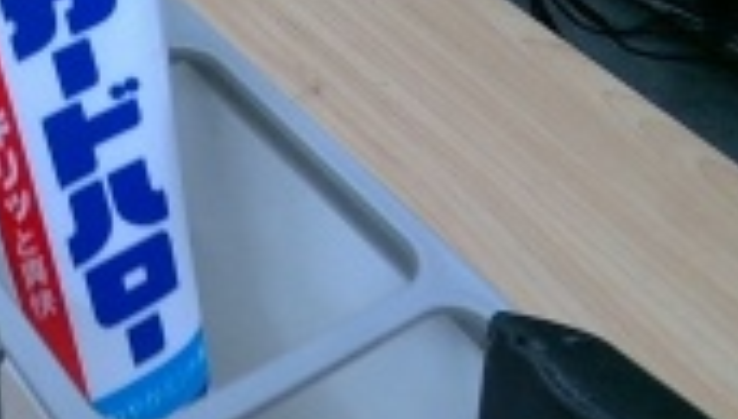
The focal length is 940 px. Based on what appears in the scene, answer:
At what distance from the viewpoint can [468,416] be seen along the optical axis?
0.174 metres

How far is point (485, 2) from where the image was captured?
1.534 feet

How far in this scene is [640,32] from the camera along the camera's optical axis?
1968 mm

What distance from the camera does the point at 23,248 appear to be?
146mm

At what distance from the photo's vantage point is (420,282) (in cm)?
16.6

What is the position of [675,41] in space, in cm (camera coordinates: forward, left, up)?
(197.7, -55.7, 30.8)

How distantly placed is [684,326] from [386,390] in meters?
0.192

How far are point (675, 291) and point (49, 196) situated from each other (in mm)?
267

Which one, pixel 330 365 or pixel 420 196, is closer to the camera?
pixel 330 365

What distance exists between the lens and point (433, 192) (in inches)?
14.29

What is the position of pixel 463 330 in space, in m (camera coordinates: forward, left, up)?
(0.167, -0.016, -0.021)

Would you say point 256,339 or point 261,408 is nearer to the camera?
point 261,408

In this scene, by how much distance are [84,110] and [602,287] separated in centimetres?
24.3

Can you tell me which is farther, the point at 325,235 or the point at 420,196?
the point at 420,196

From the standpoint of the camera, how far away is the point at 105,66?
0.488 ft

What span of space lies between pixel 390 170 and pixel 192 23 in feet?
0.564

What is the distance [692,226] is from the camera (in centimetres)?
39.0
